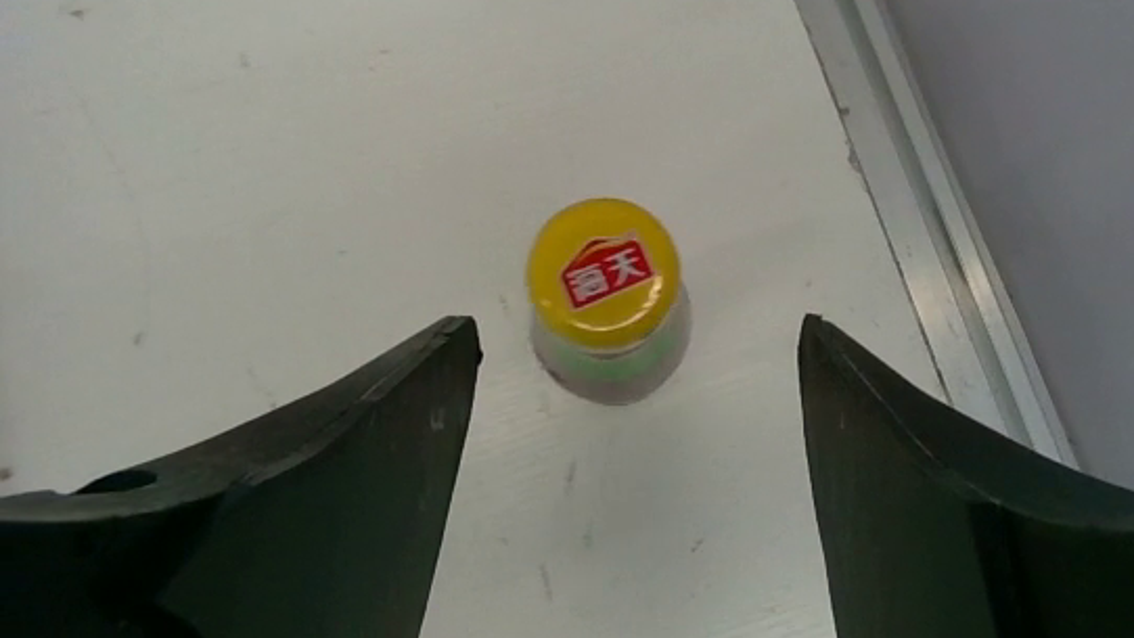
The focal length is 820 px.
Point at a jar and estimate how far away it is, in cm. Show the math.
Position in the image: (601, 272)
Opposite edges: (531, 307), (684, 295)
Size in pixels = √((684 - 531)² + (307 - 295)²) = 153 px
Actual size ≈ 3.2 cm
Depth = focal length × actual size / size in pixels = 820 × 3.2 / 153 = 17.2 cm
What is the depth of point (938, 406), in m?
0.102
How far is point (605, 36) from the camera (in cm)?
38.6
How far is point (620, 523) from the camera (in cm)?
34.3
